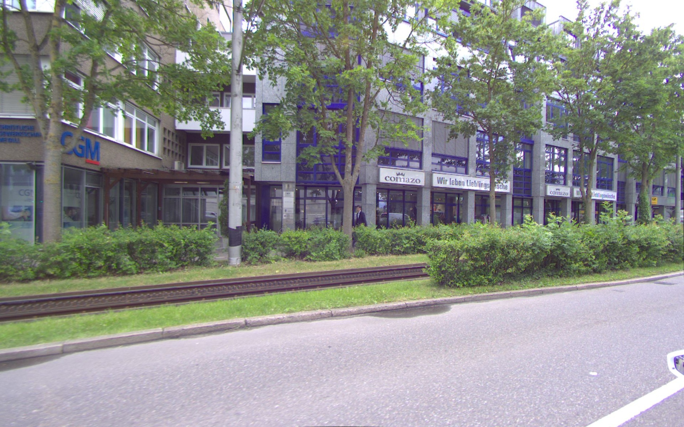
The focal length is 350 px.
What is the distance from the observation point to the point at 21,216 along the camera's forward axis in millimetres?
12384

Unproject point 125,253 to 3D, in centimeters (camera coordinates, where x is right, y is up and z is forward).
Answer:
(-540, -88, 864)

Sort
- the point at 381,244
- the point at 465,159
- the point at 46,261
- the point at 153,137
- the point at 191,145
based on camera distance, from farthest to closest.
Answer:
the point at 191,145 → the point at 465,159 → the point at 153,137 → the point at 381,244 → the point at 46,261

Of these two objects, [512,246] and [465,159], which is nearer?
[512,246]

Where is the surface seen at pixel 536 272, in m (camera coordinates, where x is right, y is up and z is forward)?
(4.74, -1.33, 8.68)

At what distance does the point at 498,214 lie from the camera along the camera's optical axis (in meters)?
23.7

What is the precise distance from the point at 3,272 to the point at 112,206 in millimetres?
8821

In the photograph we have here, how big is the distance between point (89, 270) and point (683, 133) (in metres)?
38.7

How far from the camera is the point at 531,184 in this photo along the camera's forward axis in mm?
25629

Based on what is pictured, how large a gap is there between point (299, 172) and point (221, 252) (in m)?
6.83

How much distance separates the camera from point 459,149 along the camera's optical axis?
21.2 m

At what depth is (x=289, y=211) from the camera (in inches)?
682

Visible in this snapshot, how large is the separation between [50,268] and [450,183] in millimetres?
18225

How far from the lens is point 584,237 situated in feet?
32.5

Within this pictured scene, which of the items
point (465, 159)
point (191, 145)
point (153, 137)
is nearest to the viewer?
point (153, 137)

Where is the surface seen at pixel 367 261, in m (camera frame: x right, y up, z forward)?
(0.72, -1.35, 10.93)

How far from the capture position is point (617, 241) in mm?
10114

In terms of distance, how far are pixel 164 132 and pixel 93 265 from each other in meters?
13.9

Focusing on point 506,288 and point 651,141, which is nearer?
point 506,288

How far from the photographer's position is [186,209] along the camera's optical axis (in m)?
23.7

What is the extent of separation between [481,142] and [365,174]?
932 centimetres

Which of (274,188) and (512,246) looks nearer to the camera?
(512,246)

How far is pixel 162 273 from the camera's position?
8291 mm
